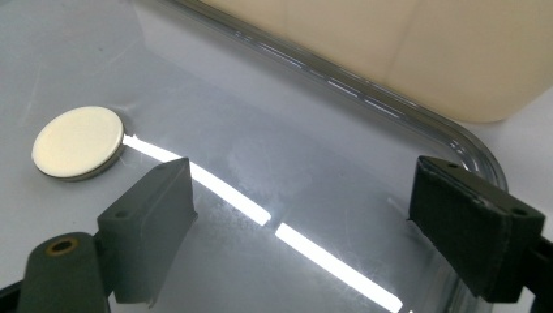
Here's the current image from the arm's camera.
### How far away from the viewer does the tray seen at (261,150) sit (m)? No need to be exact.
0.12m

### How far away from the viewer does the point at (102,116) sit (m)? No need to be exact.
0.12m

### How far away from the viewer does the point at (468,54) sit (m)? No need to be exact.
0.10m

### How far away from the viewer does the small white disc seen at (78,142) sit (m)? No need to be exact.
0.12m

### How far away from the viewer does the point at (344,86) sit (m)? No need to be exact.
0.14m

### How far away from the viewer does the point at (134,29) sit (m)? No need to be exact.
0.16m

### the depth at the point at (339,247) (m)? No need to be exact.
0.10m

